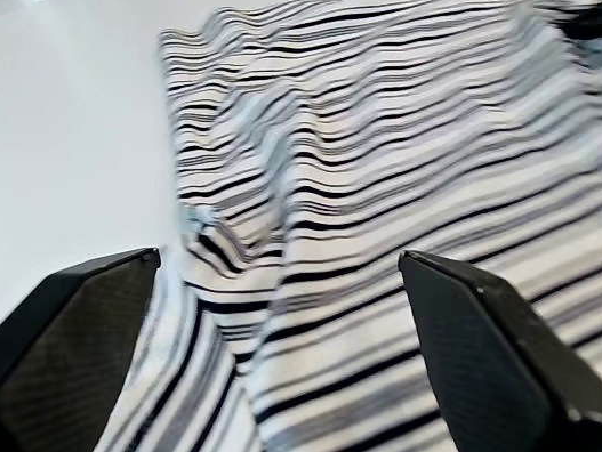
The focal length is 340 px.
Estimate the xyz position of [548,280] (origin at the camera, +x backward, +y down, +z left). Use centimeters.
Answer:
(-13.3, 2.1, -9.3)

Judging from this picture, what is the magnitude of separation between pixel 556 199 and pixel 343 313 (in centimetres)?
10.8

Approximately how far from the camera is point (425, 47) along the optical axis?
240 mm

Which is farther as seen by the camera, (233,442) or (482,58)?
(482,58)

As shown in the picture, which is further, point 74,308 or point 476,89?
point 476,89

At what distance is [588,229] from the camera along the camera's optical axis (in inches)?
5.67

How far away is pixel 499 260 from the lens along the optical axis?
141mm

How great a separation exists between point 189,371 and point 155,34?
0.290 m

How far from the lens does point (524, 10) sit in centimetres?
24.6

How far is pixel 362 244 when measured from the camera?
5.99 inches

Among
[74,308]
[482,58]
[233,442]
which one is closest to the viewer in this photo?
[74,308]

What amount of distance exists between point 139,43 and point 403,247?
0.278 meters

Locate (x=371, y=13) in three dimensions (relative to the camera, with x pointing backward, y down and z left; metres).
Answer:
(-0.276, -0.163, -0.054)

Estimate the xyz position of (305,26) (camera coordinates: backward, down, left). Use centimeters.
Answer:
(-27.5, -15.3, -0.3)

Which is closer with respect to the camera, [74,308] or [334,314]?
[74,308]

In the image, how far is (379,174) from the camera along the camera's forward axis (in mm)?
177

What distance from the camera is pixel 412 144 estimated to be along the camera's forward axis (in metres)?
0.186

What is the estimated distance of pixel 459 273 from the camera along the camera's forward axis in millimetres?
72

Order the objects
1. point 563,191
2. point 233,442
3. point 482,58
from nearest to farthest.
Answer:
point 233,442
point 563,191
point 482,58

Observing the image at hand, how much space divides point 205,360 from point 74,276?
0.236 feet

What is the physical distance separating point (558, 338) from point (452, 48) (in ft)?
0.759

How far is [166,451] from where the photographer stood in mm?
107
